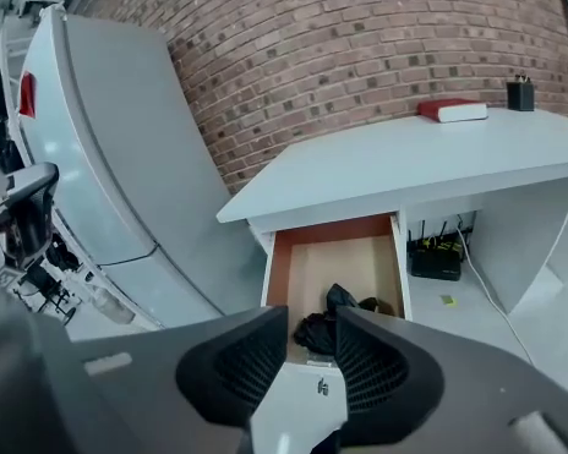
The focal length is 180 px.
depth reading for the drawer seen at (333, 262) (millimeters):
465
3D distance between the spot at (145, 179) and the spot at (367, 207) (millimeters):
648
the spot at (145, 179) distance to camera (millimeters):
527
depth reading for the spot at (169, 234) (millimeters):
591
